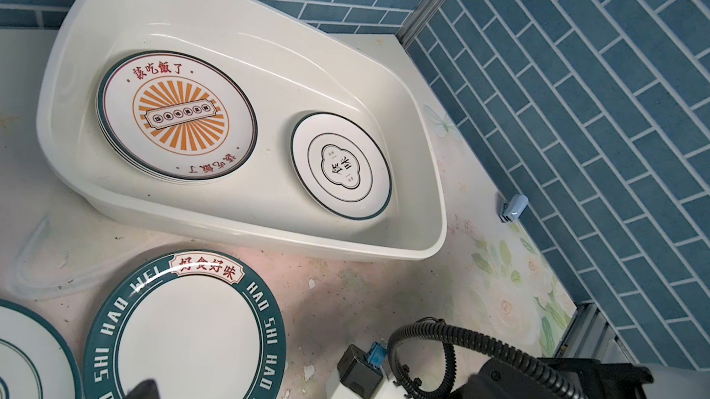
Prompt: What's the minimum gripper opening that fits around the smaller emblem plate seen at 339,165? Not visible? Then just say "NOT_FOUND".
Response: 18.1 centimeters

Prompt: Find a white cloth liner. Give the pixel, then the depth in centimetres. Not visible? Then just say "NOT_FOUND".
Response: NOT_FOUND

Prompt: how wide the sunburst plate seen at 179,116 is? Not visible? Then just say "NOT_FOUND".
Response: 17.8 centimeters

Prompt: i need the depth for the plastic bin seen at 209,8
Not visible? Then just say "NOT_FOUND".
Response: 44.8 centimeters

